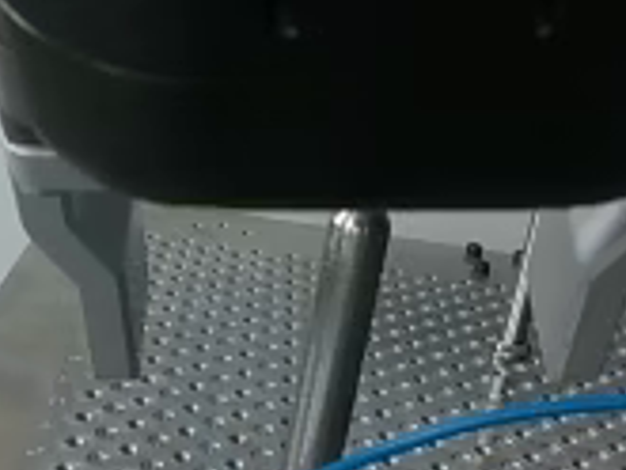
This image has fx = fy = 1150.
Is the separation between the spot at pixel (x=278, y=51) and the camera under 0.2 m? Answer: Yes.
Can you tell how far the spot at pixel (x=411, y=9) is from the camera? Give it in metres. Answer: I'd estimate 0.081 m.
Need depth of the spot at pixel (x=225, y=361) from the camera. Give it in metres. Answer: About 0.509 m from the camera.
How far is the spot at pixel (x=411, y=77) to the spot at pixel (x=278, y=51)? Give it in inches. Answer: Around 0.4 in, point to point.
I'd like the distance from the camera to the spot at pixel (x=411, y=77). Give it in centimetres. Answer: Depth: 8.5 cm.
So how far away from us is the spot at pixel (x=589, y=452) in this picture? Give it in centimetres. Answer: About 48.5 cm from the camera.
